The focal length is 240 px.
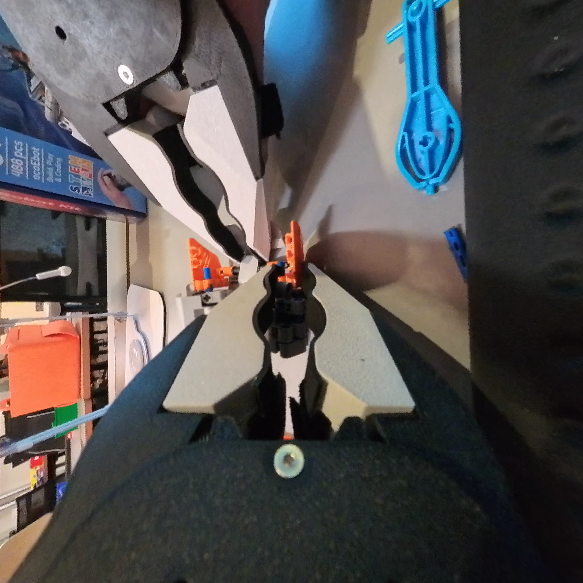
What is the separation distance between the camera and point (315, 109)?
0.161 meters

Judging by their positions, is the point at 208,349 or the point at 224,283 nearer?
the point at 208,349

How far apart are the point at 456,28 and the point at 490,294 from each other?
0.388 ft

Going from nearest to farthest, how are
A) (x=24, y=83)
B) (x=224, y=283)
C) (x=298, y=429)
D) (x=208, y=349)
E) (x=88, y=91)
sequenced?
(x=208, y=349) < (x=88, y=91) < (x=298, y=429) < (x=224, y=283) < (x=24, y=83)

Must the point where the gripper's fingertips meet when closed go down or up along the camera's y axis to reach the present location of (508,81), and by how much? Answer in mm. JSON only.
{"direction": "up", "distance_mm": 56}

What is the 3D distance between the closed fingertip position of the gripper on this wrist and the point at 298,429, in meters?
0.111

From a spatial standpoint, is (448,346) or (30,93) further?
(30,93)

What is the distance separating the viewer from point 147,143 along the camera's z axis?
0.396 feet

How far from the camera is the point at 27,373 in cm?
124.7

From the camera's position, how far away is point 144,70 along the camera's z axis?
0.096 metres

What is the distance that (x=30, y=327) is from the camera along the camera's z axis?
1.373 metres

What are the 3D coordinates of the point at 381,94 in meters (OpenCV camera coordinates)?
(0.048, -0.105, 0.131)

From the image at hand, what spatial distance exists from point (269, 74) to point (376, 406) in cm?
23.7

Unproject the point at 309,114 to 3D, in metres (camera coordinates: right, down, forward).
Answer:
(0.012, -0.118, 0.164)

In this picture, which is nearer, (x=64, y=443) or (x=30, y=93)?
(x=30, y=93)

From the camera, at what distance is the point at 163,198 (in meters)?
0.142

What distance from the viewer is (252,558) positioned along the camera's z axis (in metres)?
0.038

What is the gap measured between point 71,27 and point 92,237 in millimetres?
1505

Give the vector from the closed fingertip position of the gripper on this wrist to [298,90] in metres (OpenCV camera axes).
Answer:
(0.004, -0.124, 0.018)

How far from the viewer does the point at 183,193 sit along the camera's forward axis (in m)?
0.140

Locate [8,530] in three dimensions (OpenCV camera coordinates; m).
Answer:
(-3.240, 2.735, 2.802)

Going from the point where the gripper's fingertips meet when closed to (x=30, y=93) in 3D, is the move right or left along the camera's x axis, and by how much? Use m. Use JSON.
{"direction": "left", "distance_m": 0.301}

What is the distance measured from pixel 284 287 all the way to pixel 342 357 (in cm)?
5.9

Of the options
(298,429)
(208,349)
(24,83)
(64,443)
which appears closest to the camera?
(208,349)

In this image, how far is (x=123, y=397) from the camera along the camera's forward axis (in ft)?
0.214

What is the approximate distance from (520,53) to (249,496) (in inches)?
5.80
